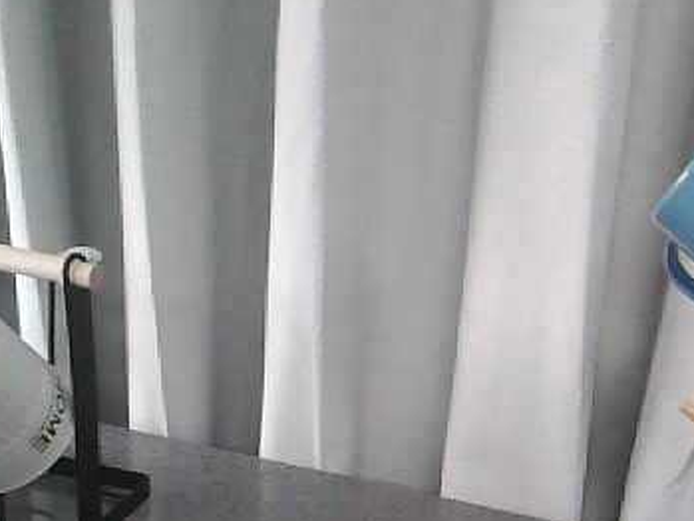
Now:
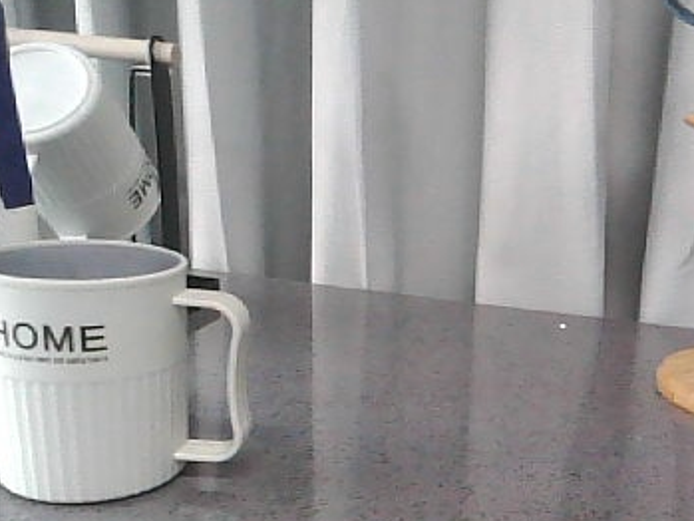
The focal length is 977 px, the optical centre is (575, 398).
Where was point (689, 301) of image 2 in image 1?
[675, 519]
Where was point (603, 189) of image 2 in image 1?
[589, 398]
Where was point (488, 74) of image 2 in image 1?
[467, 263]
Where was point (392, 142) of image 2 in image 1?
[356, 321]
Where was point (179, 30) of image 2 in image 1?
[119, 185]
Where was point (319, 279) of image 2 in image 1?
[268, 454]
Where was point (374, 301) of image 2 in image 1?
[325, 499]
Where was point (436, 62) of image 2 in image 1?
[411, 238]
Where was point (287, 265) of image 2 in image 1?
[235, 427]
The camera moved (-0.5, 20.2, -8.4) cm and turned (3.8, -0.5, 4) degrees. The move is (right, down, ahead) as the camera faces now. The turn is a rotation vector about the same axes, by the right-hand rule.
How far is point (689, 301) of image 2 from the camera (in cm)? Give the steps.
In image 1: (675, 519)
Lens distortion: small
With the camera's turn undone = (675, 519) rotated by (-3.8, 0.5, -4) degrees = (695, 578)
Parallax in y = 578 - 301 = 277 px
Pixels from centre = 578 - 398 = 180 px
Depth = (focal length * move down - pixels from centre * move ahead) / parallax = (977 * 20.2 - 180 * (-8.4)) / 277 = (19735.4 - (-1512)) / 277 = 21247.4 / 277 = 76.7 cm
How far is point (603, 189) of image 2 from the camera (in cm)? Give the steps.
In image 1: (589, 398)
Lens distortion: small
With the camera's turn undone = (589, 398) rotated by (-3.8, 0.5, -4) degrees = (600, 462)
Parallax in y = 462 - 189 = 273 px
Pixels from centre = 462 - 398 = 64 px
Depth = (focal length * move down - pixels from centre * move ahead) / parallax = (977 * 20.2 - 64 * (-8.4)) / 273 = (19735.4 - (-537.6)) / 273 = 20273 / 273 = 74.3 cm
